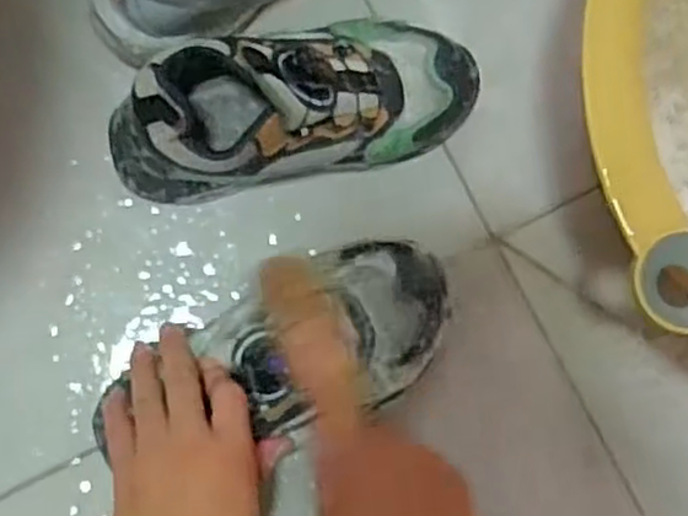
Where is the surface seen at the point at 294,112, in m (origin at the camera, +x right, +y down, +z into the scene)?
(-0.026, -0.075, 0.435)

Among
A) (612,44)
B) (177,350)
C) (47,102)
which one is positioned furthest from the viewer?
(47,102)

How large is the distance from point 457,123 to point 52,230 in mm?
258

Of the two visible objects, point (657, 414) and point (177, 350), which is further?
point (657, 414)

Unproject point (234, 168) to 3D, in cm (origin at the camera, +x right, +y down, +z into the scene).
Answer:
(-6.1, -4.9, 46.4)

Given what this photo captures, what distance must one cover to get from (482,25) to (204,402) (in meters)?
0.294

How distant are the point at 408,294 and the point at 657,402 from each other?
0.181 m

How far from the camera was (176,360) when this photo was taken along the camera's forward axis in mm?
457

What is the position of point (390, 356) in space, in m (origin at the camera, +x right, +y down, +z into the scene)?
(0.026, 0.057, 0.490)

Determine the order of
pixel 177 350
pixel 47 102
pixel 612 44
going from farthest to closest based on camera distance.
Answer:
pixel 47 102
pixel 177 350
pixel 612 44

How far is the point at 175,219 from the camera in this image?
52.9cm

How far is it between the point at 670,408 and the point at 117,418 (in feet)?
1.106

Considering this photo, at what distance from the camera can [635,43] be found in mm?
426

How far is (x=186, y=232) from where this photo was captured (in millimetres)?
531

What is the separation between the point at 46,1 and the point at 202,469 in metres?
0.305

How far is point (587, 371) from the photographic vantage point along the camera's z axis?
53.5cm

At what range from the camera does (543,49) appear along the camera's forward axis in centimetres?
53.9

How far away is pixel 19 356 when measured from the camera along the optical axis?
1.647 feet

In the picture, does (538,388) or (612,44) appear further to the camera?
(538,388)

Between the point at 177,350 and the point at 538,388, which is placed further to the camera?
the point at 538,388

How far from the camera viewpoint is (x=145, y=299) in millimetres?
522

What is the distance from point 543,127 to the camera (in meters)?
0.545

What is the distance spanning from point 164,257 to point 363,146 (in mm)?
145
